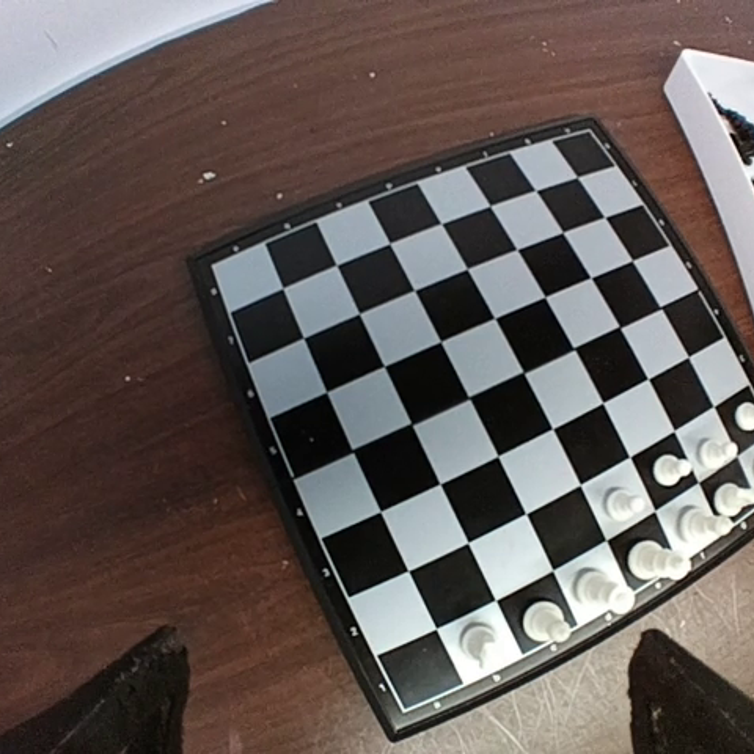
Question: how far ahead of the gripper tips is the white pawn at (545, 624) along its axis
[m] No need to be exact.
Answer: 0.09 m

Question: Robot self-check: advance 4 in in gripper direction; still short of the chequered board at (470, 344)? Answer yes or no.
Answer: yes

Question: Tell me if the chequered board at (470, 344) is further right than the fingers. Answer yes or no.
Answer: yes

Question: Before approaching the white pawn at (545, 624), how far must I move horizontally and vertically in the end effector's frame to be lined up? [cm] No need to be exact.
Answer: right 6 cm, down 10 cm

